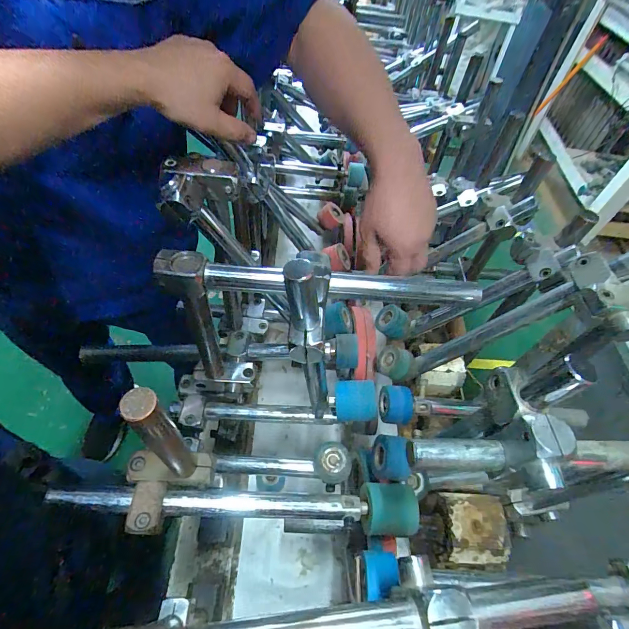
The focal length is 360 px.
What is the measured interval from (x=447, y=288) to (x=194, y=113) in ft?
1.122

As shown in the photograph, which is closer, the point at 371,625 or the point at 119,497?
the point at 371,625

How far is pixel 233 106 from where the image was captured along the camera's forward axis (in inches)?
15.80

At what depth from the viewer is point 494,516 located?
1.604 ft

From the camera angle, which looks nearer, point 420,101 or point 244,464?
point 244,464

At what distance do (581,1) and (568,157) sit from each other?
6.745 feet

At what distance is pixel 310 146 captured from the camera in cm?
89.8

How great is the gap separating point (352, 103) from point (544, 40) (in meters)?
0.458

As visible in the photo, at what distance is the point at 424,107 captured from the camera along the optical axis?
86.1cm

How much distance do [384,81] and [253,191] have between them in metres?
0.620

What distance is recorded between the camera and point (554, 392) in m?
0.267

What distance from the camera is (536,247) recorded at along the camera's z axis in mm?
453

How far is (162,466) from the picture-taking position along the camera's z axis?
1.220 feet

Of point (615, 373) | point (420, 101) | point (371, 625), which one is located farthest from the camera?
point (420, 101)

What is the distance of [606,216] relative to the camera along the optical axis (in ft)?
6.578

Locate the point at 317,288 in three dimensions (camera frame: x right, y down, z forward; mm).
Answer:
(3, -24, 329)

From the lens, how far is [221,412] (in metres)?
0.502

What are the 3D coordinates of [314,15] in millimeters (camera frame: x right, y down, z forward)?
(0, -551, 662)

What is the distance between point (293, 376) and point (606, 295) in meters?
0.594

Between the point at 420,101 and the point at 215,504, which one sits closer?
the point at 215,504

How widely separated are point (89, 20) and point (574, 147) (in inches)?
105.98

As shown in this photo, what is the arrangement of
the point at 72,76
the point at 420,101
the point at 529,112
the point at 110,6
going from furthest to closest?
the point at 420,101
the point at 529,112
the point at 110,6
the point at 72,76

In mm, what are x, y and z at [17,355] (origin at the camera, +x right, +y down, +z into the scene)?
(-717, 100, 867)
